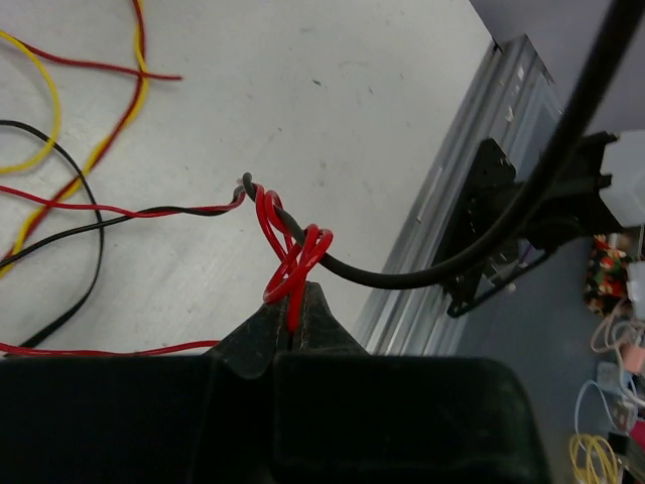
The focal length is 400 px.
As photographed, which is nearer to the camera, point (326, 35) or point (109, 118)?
point (109, 118)

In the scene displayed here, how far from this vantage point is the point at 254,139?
308mm

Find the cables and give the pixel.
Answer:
(298, 264)

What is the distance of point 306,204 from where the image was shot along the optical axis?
1.087ft

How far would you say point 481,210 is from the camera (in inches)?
17.05

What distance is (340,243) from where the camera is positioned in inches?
13.71

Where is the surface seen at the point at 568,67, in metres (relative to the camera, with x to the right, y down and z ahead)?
(0.365, -0.257, 0.562)

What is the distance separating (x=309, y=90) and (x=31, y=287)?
25.2cm

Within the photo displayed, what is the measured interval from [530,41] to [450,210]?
1.035ft

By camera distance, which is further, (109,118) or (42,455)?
(109,118)

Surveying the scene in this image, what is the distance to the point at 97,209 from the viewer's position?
242mm

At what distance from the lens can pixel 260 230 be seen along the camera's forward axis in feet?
1.00

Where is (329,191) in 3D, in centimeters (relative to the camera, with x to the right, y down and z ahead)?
(1.2, -4.8, 34.5)

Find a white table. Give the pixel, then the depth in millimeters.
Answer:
(333, 92), 355 millimeters

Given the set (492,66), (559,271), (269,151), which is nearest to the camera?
(269,151)

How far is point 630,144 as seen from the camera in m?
0.31

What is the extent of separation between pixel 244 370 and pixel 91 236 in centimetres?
21.5

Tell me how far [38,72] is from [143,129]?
0.06 meters

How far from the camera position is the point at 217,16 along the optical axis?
0.974 ft
